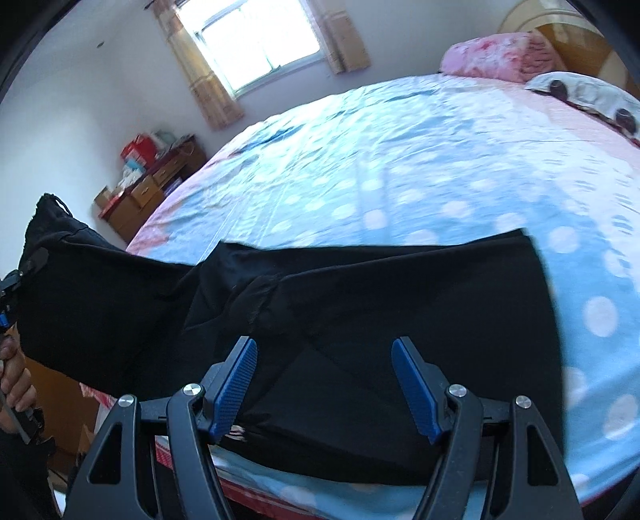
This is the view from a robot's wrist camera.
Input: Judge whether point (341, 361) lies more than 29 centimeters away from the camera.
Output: no
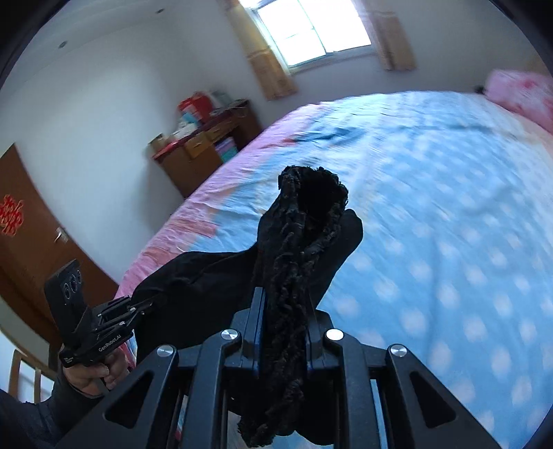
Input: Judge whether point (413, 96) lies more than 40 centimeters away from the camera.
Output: yes
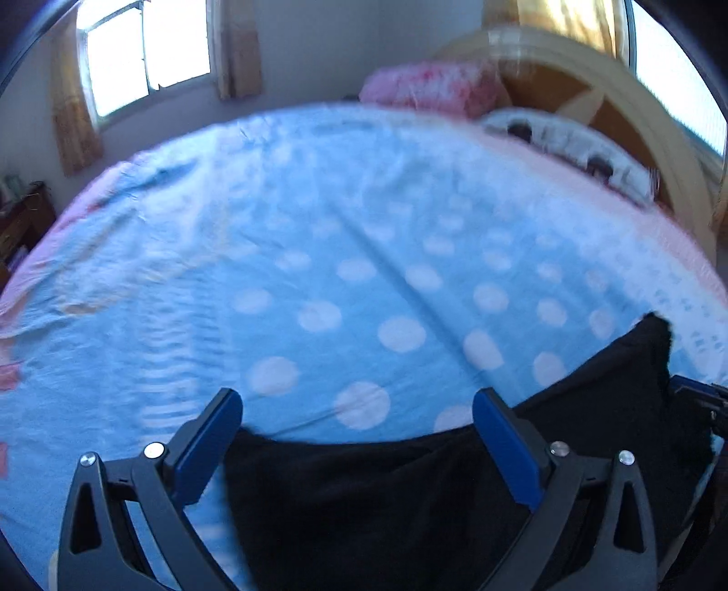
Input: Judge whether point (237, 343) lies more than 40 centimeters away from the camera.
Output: no
